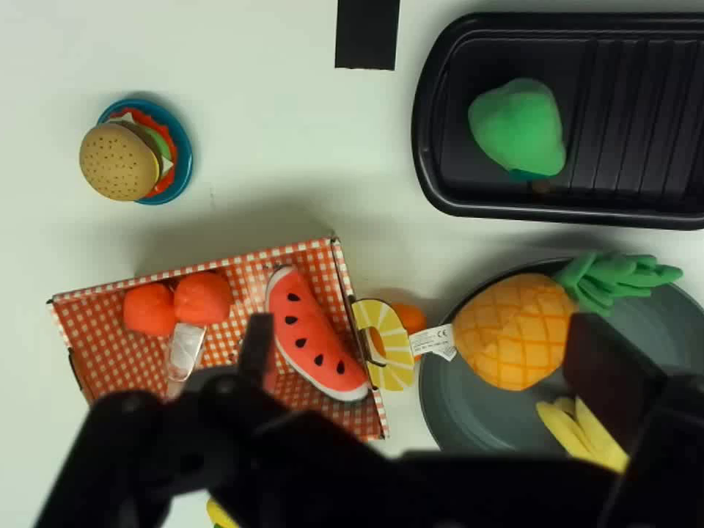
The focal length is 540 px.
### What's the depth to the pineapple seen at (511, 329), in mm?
Depth: 419mm.

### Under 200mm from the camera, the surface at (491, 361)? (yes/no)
no

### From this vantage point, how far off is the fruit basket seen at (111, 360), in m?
Looks like 0.499m.

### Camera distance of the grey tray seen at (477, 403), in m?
It's roughly 0.530m from the lens.

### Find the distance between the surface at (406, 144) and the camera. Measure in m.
Around 0.466m.

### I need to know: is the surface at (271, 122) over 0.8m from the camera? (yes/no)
no

